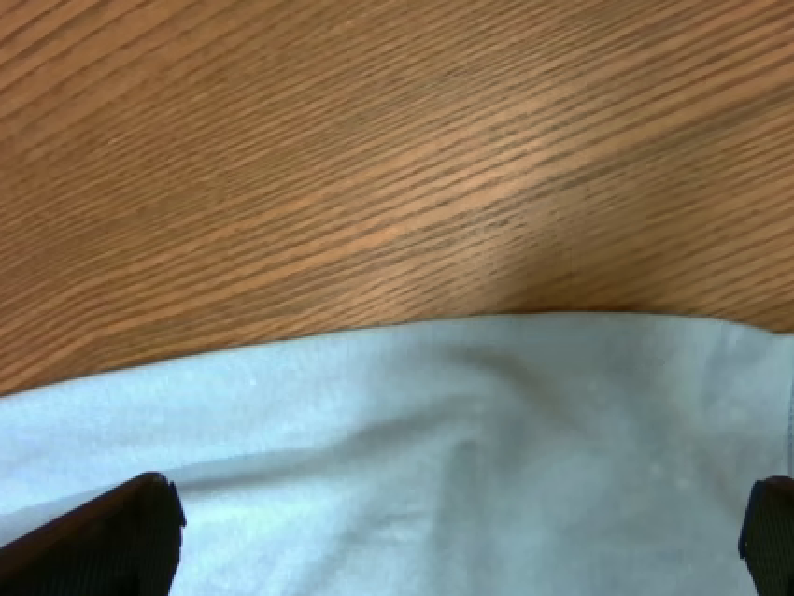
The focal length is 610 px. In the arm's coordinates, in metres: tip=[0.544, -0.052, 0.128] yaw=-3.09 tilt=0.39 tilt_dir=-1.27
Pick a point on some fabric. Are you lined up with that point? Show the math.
Fabric: at (477, 468)
Where the gripper would land: (499, 361)
Error right in the image ~ -0.007 m
Error up in the image ~ -0.040 m
Image right, in the arm's axes = (cos(yaw), sin(yaw)) = (cos(-3.09), sin(-3.09)) = (-0.999, -0.052)
Image up, in the arm's axes = (-sin(yaw), cos(yaw)) = (0.052, -0.999)
Move = error right * image right + error up * image up = -0.007 * (-0.999, -0.052) + (-0.040) * (0.052, -0.999) = (0.005, 0.040) m
New position = tip + move = (0.544, -0.052) + (0.005, 0.040) = (0.549, -0.012) m
Length of the move = sqrt(0.005**2 + 0.040**2) = 0.040 m
Lined up (within 0.02 m)? 0.040 >= 0.02, so no
